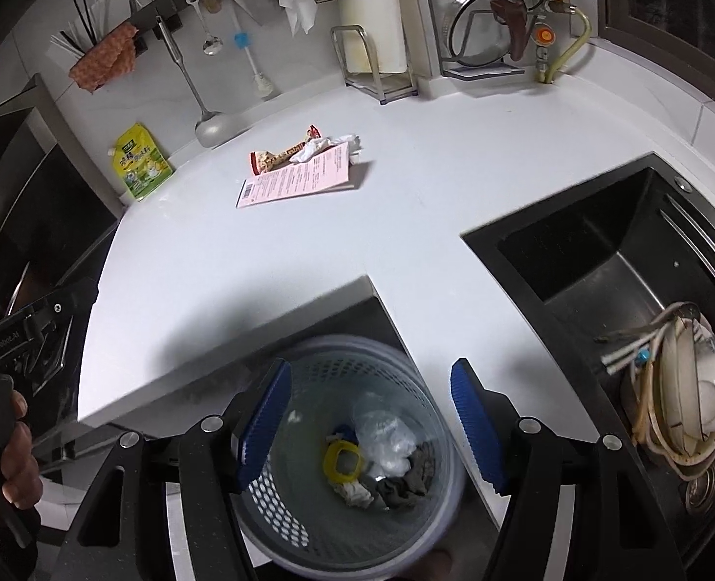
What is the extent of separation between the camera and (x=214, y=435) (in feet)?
0.227

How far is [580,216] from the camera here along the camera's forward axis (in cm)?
27.7

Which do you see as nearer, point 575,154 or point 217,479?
point 217,479

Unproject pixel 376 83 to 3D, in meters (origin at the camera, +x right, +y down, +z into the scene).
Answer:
(0.030, -0.376, 0.451)

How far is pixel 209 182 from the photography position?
1.601ft

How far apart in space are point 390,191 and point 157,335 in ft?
1.078

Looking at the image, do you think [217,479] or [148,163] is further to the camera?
[148,163]

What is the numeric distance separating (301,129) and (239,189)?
0.179 meters

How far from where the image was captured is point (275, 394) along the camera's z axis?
9.7cm

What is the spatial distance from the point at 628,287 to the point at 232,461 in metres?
0.588

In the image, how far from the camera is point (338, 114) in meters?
0.507

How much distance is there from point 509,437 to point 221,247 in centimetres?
37.3

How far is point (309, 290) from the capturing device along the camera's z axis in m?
0.278

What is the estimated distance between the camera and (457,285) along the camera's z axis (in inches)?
9.49

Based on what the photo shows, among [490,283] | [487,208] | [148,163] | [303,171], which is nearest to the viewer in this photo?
[490,283]

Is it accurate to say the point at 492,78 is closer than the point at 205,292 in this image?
No

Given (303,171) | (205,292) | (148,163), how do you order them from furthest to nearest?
1. (148,163)
2. (303,171)
3. (205,292)

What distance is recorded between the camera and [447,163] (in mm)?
336

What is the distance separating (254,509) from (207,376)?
6.60 inches

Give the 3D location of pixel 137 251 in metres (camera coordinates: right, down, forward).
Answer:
(-0.404, -0.073, 0.440)

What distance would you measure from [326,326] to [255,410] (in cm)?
23.4

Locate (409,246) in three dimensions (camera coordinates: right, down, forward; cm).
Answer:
(4.9, -4.2, 27.7)

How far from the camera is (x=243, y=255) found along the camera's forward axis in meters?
0.334
